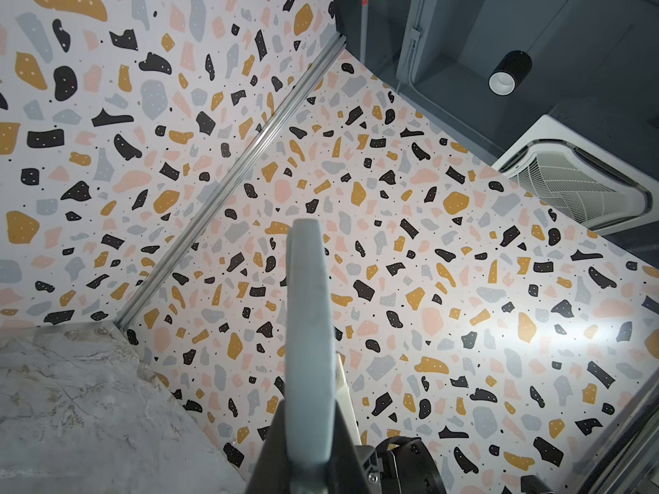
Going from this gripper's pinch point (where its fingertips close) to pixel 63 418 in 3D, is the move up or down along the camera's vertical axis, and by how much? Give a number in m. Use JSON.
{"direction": "down", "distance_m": 0.202}

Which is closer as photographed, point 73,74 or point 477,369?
point 73,74

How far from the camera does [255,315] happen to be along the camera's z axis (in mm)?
713

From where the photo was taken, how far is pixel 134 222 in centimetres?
56.9

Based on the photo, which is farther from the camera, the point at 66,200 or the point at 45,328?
the point at 45,328

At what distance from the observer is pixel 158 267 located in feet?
2.328

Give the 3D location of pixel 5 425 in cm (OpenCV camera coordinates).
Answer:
(-45.0, 23.0, 33.0)

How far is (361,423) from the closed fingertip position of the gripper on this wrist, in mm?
667

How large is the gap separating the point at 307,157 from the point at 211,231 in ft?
1.084

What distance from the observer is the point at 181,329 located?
0.707 meters

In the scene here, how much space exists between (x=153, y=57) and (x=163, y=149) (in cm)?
15.2

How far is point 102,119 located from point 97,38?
0.340 feet

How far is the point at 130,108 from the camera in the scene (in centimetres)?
43.7

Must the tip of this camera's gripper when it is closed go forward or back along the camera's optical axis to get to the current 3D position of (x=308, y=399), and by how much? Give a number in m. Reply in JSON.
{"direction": "back", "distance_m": 0.029}

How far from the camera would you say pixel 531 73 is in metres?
2.565

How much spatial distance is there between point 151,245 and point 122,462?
0.425m

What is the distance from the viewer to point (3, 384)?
0.367 meters

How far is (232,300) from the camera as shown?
720mm

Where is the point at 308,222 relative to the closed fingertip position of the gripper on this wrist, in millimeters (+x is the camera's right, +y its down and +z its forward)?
(2, -63, 0)

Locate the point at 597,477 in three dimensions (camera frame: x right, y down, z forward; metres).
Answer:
(0.534, 0.433, 0.586)

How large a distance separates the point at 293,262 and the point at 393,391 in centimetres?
69.4

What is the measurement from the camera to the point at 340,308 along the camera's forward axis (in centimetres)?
71.5

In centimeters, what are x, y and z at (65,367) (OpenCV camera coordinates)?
(-49.4, 21.0, 46.1)

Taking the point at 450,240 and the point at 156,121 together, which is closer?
the point at 156,121

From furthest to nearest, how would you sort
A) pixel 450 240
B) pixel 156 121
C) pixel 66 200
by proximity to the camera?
1. pixel 450 240
2. pixel 156 121
3. pixel 66 200

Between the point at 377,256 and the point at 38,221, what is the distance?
0.683m

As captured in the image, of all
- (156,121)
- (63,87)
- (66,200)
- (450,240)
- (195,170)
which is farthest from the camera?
(450,240)
